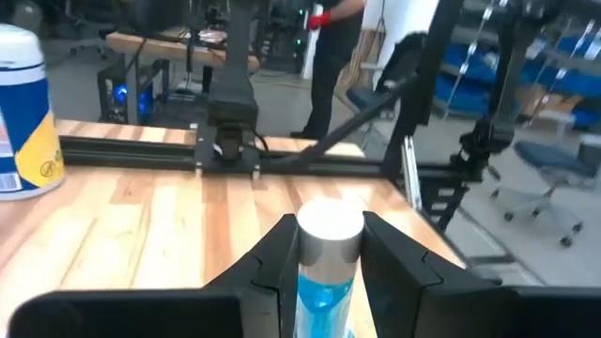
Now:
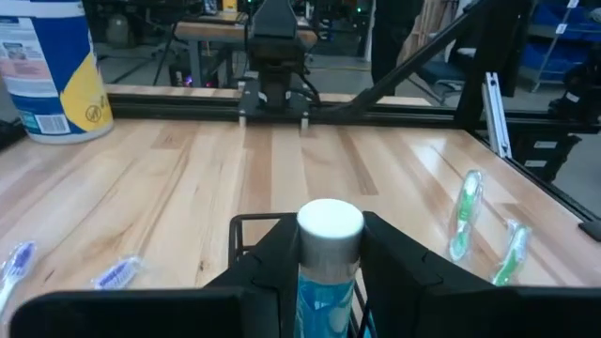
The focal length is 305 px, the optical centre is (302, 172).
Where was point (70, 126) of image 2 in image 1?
[23, 183]
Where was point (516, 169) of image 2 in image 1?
[423, 219]
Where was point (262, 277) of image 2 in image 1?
on the gripper
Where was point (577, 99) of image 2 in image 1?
[467, 157]
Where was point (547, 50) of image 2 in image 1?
[453, 84]
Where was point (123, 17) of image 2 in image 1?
[35, 5]
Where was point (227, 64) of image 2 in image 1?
[164, 73]
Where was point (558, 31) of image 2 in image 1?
[461, 71]
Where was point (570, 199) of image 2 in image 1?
[458, 246]
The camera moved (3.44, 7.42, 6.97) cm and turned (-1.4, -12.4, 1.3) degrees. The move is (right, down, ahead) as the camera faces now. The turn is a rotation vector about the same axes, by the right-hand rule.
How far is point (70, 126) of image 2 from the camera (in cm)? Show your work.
In image 1: (23, 183)
Lens distortion: small
Corrected for the turn = (23, 183) rotated by (1.4, 12.4, -1.3) degrees = (126, 179)
Disparity in x = 126 - 70 = 56 px
Pixels from centre = 126 - 302 = -176 px
Depth = (focal length · move right - pixels from centre · move ahead) / disparity = (305 · 3.44 - (-176) · 6.97) / 56 = (1049.2 - (-1226.72)) / 56 = 2275.92 / 56 = 40.6 cm
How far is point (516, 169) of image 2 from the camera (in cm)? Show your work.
In image 1: (423, 219)
Lens distortion: small
Corrected for the turn = (423, 219) rotated by (1.4, 12.4, -1.3) degrees = (509, 213)
Disparity in y = 213 - 169 = 44 px
Pixels from centre = 213 - 172 = 41 px
Depth = (focal length · move down - pixels from centre · move ahead) / disparity = (305 · 7.42 - 41 · 6.97) / 44 = (2263.1 - 285.77) / 44 = 1977.33 / 44 = 44.9 cm
